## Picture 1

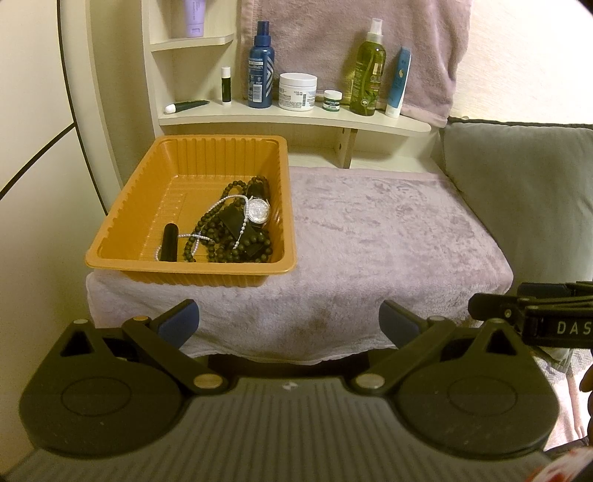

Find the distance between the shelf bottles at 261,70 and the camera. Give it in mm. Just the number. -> 383
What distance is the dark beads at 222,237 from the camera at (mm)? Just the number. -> 320
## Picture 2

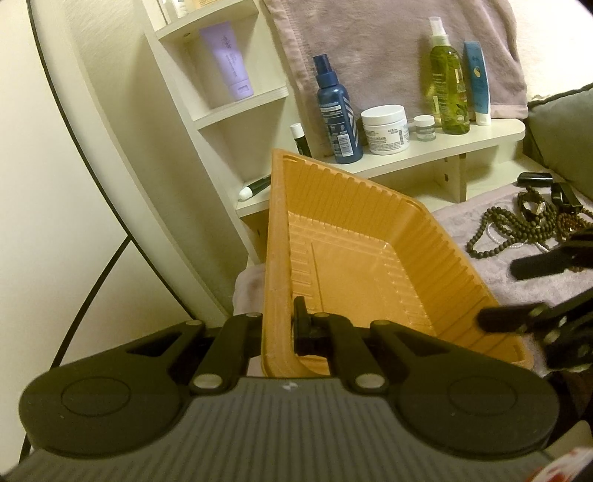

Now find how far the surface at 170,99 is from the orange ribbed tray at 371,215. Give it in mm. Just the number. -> 345
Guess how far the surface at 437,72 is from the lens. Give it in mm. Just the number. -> 307
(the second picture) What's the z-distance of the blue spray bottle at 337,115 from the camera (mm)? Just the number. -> 327
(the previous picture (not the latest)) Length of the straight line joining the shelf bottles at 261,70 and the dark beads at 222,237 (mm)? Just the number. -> 271
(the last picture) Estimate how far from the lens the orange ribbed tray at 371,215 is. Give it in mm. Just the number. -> 335
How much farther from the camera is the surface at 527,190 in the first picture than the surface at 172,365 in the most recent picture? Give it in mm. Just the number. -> 255
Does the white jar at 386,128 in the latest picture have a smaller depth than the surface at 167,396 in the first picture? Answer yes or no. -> No
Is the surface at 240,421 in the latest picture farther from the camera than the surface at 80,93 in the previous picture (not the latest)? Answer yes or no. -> No
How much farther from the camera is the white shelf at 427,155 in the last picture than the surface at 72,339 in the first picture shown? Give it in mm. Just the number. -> 260
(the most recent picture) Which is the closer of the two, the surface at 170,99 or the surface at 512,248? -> surface at 512,248
